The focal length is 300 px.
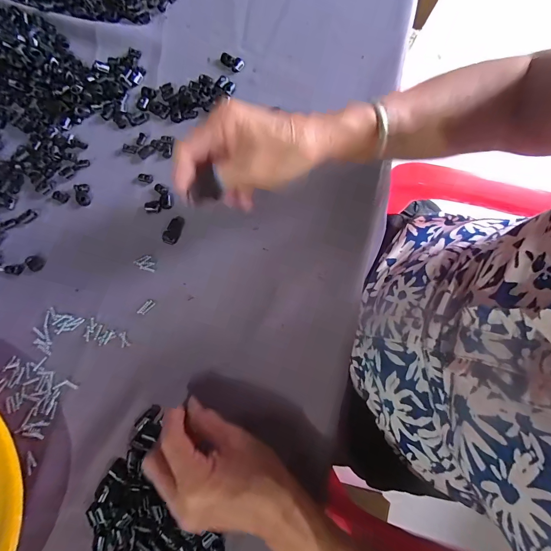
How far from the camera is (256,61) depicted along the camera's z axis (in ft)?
1.207

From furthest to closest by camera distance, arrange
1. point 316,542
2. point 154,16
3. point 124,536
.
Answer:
point 154,16 > point 124,536 > point 316,542

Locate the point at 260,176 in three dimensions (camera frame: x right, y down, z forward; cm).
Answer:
(-1.2, -7.8, 24.1)

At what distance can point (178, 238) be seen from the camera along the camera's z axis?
32.0cm

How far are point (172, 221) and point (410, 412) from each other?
12.34 inches

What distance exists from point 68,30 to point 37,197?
0.214 metres

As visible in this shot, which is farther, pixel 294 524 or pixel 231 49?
pixel 231 49

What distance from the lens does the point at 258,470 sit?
0.231 metres

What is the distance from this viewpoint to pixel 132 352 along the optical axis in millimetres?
302

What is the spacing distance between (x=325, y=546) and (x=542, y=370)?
7.72 inches

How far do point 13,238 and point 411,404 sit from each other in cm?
44.4

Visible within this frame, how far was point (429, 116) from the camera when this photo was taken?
272 millimetres

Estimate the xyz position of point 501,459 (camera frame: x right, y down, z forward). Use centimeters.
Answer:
(14.6, 11.8, 19.6)

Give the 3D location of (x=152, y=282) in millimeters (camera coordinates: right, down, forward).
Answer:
(-127, 7, 314)

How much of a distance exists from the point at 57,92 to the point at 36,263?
19.4cm

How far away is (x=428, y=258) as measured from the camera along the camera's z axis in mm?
346

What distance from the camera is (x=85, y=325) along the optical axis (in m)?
0.306

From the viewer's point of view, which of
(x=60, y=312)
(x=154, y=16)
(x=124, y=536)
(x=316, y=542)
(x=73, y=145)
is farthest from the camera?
(x=154, y=16)

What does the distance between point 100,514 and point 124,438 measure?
0.206 feet

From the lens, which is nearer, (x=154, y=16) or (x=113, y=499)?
(x=113, y=499)

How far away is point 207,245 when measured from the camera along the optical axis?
31.7 centimetres

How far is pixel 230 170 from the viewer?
0.236m

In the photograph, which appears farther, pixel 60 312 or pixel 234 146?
pixel 60 312
